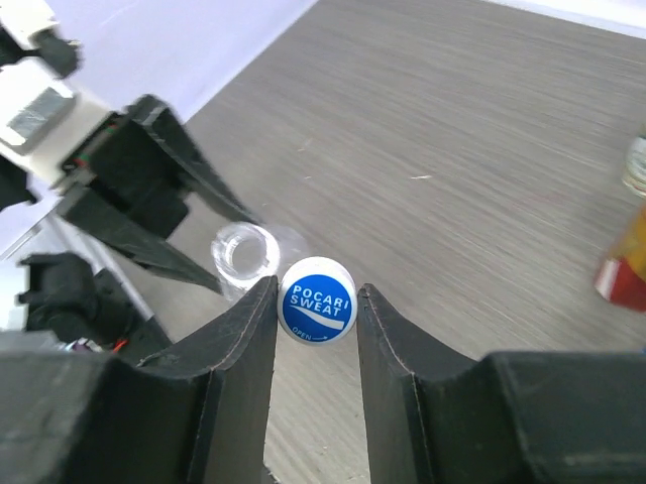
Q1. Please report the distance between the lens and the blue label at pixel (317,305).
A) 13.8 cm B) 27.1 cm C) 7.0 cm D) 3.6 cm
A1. A) 13.8 cm

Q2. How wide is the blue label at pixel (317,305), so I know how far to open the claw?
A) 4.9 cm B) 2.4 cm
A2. B) 2.4 cm

